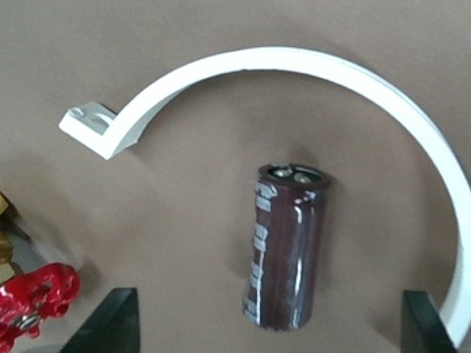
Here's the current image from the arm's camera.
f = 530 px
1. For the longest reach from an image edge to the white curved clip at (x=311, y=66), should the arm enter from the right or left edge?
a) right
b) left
b
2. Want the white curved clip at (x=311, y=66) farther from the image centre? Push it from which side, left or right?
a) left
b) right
a
